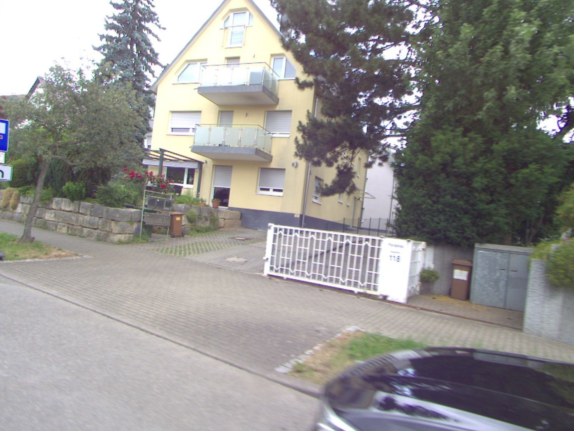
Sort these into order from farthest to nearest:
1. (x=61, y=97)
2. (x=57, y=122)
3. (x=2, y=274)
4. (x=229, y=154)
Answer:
(x=229, y=154) → (x=61, y=97) → (x=57, y=122) → (x=2, y=274)

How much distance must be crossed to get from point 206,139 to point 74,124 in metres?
8.31

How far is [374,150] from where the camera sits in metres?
12.1

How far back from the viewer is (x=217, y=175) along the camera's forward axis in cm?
2037

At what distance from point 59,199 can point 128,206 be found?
2792mm

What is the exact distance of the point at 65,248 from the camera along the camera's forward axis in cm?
1090

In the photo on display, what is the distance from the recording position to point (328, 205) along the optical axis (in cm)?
2219

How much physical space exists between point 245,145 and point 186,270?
31.0 feet

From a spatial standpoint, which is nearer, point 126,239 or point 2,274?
point 2,274

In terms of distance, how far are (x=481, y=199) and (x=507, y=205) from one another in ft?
2.96

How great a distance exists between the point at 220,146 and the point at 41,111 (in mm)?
11083

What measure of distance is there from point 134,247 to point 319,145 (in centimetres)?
697

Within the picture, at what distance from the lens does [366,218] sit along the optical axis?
3697cm

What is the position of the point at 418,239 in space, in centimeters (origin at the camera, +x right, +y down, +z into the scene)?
(320, 56, 932)

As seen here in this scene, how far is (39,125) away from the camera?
417 inches

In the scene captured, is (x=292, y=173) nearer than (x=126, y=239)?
No

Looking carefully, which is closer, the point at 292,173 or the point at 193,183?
the point at 292,173

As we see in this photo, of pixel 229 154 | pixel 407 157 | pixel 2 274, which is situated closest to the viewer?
pixel 2 274

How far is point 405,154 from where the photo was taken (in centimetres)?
907

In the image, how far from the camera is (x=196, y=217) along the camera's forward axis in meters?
16.0

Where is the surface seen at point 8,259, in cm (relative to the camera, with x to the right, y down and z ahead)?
(-615, 94, 858)

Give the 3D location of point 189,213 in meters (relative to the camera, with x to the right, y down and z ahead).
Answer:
(-4.00, -0.07, 15.78)

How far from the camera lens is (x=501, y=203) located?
7.99m
